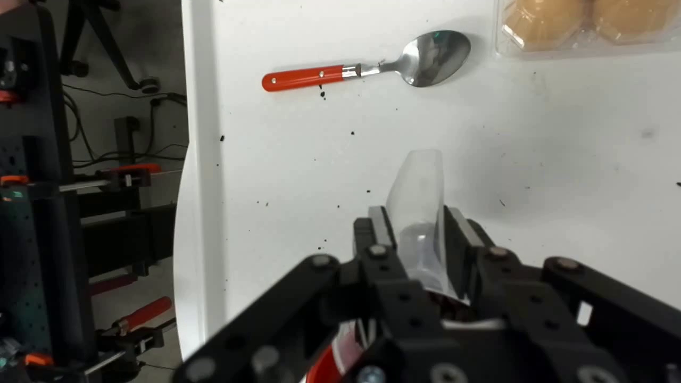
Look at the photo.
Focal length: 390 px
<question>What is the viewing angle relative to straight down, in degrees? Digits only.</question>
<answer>26</answer>
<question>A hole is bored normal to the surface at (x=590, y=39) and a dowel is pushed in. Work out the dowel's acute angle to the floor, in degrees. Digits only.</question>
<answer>8</answer>
